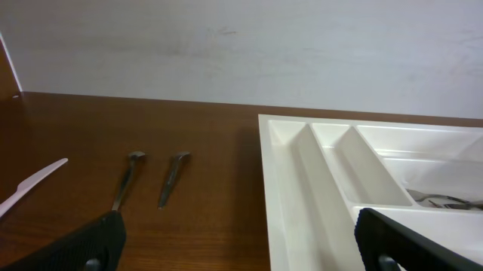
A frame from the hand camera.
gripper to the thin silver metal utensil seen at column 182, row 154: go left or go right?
left

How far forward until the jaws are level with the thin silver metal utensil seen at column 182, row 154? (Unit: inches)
about 12 inches

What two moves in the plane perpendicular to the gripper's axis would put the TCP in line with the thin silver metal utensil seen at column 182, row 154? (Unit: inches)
left 4 inches and down 6 inches

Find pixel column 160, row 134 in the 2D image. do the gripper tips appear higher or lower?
lower

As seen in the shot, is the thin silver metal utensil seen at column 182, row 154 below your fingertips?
no

